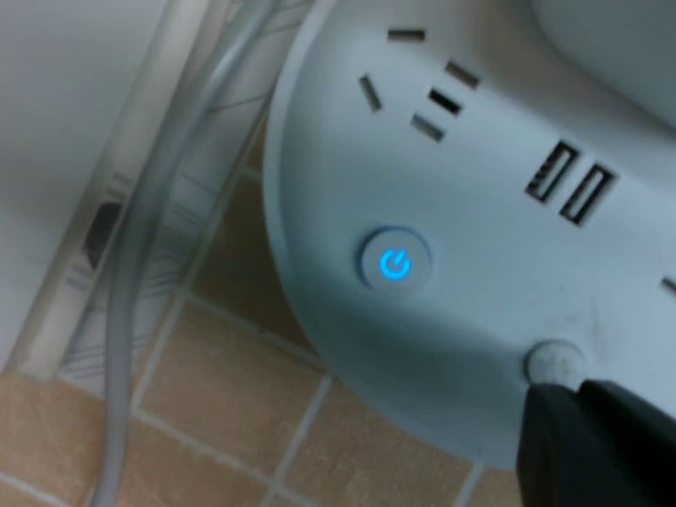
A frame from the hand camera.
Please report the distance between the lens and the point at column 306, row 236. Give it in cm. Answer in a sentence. The point at column 306, row 236 is at a depth of 14.7 cm.
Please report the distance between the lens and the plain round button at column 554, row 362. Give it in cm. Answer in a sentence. The plain round button at column 554, row 362 is at a depth of 14.2 cm.
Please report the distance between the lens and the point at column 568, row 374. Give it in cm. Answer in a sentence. The point at column 568, row 374 is at a depth of 14.1 cm.
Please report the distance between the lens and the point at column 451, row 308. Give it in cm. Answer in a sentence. The point at column 451, row 308 is at a depth of 14.4 cm.
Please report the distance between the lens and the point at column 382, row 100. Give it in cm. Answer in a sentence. The point at column 382, row 100 is at a depth of 14.0 cm.
